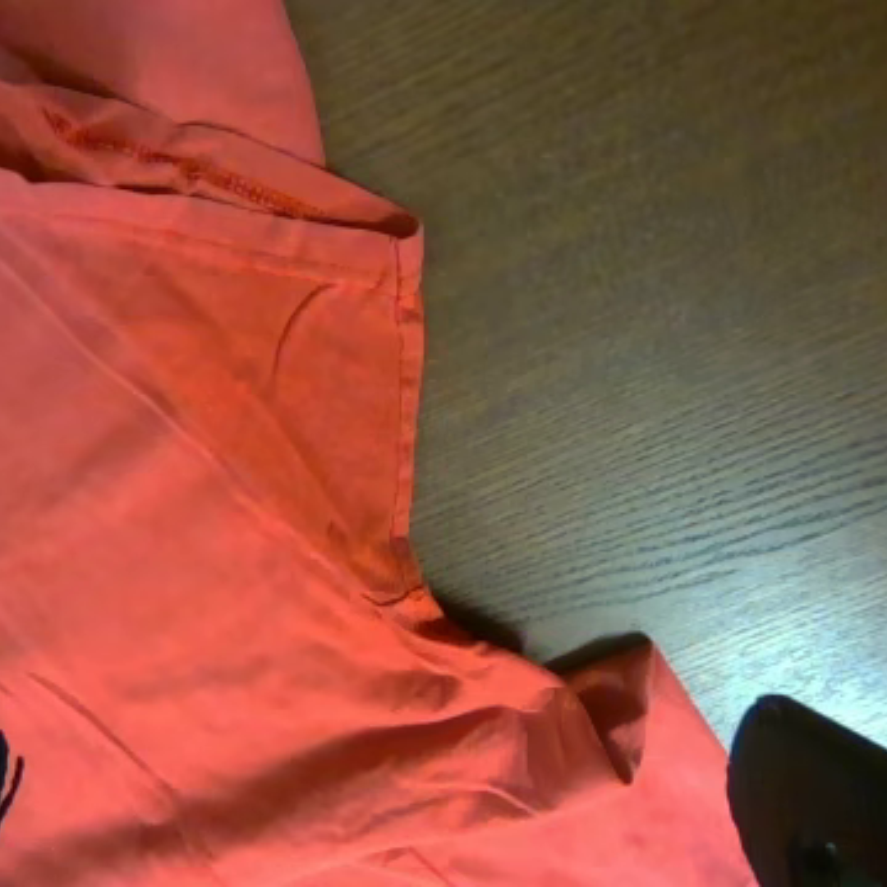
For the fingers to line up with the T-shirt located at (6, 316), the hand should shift 123 mm to the left.
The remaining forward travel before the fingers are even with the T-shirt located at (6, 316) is 192 mm.
